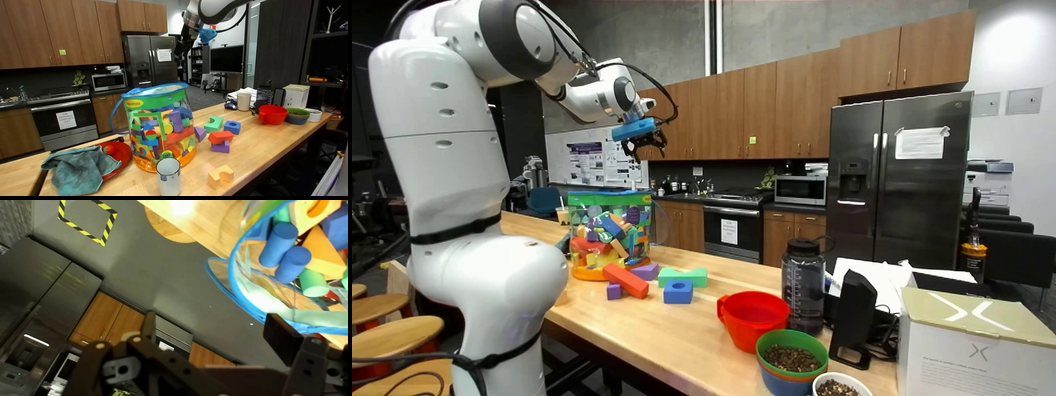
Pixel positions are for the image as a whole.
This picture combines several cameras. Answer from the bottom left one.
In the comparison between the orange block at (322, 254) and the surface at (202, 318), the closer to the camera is the orange block at (322, 254).
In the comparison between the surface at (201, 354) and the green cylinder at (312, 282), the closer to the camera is the green cylinder at (312, 282).
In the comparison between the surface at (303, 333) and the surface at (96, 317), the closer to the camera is the surface at (303, 333).
